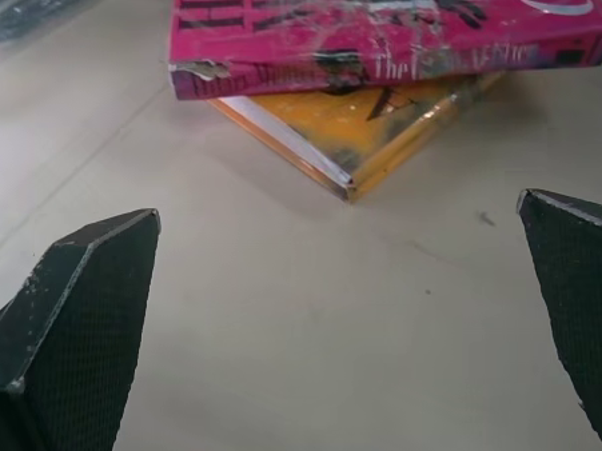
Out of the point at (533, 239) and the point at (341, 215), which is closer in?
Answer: The point at (533, 239).
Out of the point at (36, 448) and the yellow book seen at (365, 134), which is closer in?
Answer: The point at (36, 448).
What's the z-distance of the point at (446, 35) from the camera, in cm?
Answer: 23.2 cm.
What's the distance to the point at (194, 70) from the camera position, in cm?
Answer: 23.0 cm.
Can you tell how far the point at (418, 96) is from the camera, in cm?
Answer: 24.9 cm.
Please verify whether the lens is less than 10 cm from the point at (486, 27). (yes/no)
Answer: No.
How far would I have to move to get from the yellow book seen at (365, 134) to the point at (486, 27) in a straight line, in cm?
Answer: 7.4 cm.
